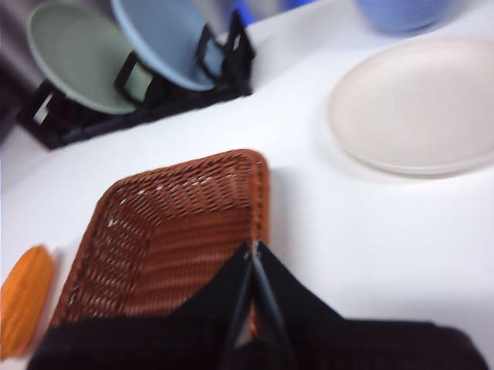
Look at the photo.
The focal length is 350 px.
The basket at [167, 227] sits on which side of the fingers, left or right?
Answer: Left
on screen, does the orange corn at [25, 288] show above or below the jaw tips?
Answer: Below
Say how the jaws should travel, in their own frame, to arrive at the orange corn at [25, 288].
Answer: Left: 24.0 cm / down: 16.4 cm / forward: 18.9 cm
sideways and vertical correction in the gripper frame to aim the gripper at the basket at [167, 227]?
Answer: Left: 9.7 cm / down: 11.6 cm
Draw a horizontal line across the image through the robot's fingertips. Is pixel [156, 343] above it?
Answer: No
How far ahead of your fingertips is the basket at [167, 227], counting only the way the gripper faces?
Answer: 23.5 cm
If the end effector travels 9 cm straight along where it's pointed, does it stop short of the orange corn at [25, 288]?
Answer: Yes
